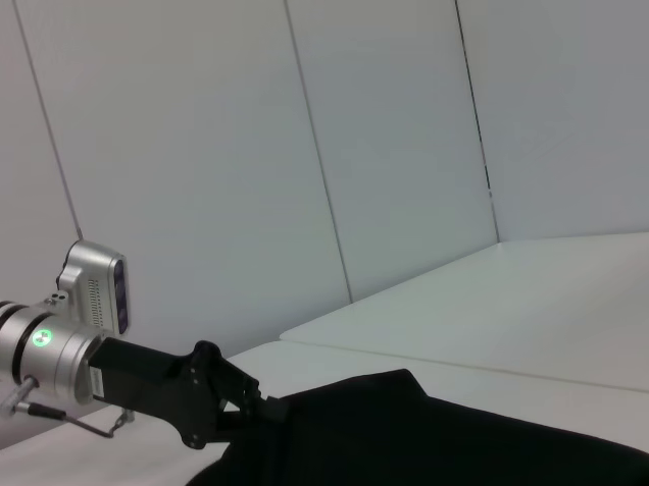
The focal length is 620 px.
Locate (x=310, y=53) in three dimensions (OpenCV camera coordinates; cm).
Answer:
(-2.3, -31.4, 102.7)

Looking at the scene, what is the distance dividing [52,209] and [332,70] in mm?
501

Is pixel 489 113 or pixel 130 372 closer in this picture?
pixel 130 372

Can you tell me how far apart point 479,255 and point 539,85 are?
13.26 inches

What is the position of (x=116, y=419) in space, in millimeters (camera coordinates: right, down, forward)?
(-237, 202, 715)

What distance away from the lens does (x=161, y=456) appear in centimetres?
57.9

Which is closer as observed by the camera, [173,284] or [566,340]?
[566,340]

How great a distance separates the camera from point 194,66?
91.7 cm

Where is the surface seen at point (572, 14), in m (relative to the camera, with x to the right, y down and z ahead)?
(0.420, -0.387, 1.052)

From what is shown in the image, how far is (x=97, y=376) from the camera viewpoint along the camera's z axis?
47.4cm

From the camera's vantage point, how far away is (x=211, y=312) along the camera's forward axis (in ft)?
3.052

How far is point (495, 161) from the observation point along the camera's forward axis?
4.084ft

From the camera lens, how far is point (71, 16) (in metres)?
0.826

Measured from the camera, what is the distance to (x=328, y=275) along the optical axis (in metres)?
1.046

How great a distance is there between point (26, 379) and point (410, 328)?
0.481m

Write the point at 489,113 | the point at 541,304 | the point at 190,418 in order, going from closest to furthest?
the point at 190,418 → the point at 541,304 → the point at 489,113

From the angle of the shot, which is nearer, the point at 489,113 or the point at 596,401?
the point at 596,401

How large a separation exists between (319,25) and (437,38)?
0.883 feet

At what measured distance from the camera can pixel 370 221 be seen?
1.097m

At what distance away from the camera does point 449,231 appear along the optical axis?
1.207m

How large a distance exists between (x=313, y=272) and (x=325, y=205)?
116 mm

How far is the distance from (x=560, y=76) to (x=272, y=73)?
51.3 centimetres

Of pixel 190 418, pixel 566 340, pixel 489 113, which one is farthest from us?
pixel 489 113
